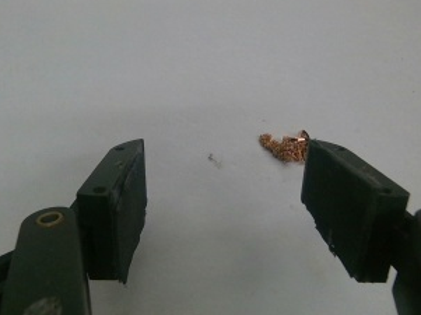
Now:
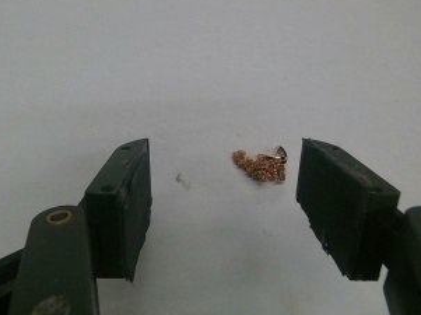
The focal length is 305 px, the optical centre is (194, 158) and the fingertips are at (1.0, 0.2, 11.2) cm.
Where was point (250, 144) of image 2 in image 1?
[275, 128]
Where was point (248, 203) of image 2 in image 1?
[274, 181]
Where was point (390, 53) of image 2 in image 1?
[404, 49]
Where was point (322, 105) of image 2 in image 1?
[341, 95]
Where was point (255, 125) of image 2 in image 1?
[279, 111]
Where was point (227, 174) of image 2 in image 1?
[254, 154]
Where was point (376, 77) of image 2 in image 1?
[391, 71]
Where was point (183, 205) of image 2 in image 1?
[216, 180]
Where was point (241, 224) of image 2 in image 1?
[268, 199]
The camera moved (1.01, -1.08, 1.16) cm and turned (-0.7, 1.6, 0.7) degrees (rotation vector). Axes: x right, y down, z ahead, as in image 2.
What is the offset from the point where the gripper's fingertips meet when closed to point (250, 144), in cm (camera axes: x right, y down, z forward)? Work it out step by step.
In image 1: (275, 128)
Lens distortion: small
Corrected for the turn = (275, 128) rotated by (0.7, -1.6, -0.7) degrees = (266, 124)
Disparity in y = 124 - 144 = -20 px
Pixels from centre = 124 - 158 = -34 px
Depth = (focal length × move down - pixels from centre × move ahead) / disparity = (305 × (-1.08) - (-34) × 1.16) / (-20) = (-329.4 - (-39.44)) / (-20) = -289.96 / (-20) = 14.5 cm
Right of the camera = (x - centre x) × depth / focal length = (250 - 194) × 14.5 / 305 = 2.7 cm
Down from the camera = (y - centre y) × depth / focal length = (144 - 158) × 14.5 / 305 = -0.7 cm
From the fingertips = (right, down, depth) - fingertips = (2.7, -0.7, 14.5) - (1.0, 0.2, 11.2) = (1.7, -0.9, 3.3) cm
Would the fingertips close on that exact spot? no
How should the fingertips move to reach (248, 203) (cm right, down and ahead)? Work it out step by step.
In image 1: (274, 181)
Lens distortion: small
Corrected for the turn = (274, 181) rotated by (0.7, -1.6, -0.7) degrees = (265, 176)
Disparity in y = 176 - 203 = -27 px
Pixels from centre = 176 - 158 = 18 px
Depth = (focal length × move down - pixels from centre × move ahead) / disparity = (305 × (-1.08) - 18 × 1.16) / (-27) = (-329.4 - 20.88) / (-27) = -350.28 / (-27) = 13.0 cm
Right of the camera = (x - centre x) × depth / focal length = (248 - 194) × 13.0 / 305 = 2.3 cm
Down from the camera = (y - centre y) × depth / focal length = (203 - 158) × 13.0 / 305 = 1.9 cm
From the fingertips = (right, down, depth) - fingertips = (2.3, 1.9, 13.0) - (1.0, 0.2, 11.2) = (1.3, 1.7, 1.8) cm
Would the fingertips close on that exact spot? no
